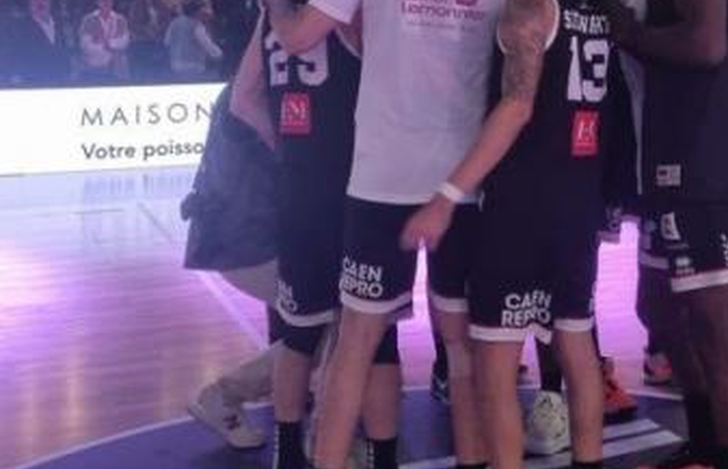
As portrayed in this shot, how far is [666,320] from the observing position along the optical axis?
4313 mm

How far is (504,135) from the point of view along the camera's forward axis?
11.6 feet

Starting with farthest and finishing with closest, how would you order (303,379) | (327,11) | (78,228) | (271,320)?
(78,228), (271,320), (303,379), (327,11)

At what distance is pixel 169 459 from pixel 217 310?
2501mm

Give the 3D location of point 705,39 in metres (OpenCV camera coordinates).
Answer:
(0.88, -0.50, 3.66)

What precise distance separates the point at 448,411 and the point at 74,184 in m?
7.78

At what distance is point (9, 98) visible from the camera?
1308 centimetres

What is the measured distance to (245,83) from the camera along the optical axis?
4.47m

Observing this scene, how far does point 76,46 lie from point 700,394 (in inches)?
437

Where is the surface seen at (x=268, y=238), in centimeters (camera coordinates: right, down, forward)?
(-31, 1, 481)

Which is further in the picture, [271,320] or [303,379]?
[271,320]

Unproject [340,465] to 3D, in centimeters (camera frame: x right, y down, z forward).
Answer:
(-6, 61, 388)

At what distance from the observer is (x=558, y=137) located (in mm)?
3687

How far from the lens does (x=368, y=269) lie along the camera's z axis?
380 centimetres

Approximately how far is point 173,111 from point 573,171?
1039 centimetres

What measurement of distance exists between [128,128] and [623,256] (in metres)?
6.09

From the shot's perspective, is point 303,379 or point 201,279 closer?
point 303,379

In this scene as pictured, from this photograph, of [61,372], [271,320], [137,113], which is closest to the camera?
[271,320]

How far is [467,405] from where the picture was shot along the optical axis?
3.91 m

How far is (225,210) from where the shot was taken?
4.79 meters

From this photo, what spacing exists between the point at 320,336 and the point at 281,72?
79 cm

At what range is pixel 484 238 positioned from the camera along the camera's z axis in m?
3.69

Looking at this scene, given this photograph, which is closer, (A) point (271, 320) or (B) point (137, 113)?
(A) point (271, 320)
